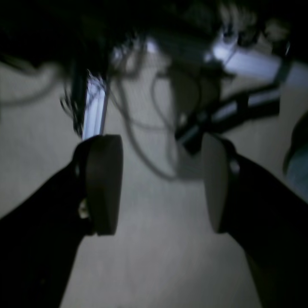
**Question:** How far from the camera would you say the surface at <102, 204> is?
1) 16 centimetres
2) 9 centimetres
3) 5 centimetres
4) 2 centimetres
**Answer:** 2

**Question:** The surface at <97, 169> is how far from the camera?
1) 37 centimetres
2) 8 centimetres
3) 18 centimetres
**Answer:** 2

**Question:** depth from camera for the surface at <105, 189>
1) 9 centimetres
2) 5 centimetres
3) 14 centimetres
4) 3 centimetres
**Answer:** 1

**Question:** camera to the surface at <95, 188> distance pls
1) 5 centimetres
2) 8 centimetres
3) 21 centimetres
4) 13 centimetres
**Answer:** 2

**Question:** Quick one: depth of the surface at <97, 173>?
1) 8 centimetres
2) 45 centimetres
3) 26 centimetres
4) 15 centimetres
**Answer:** 1

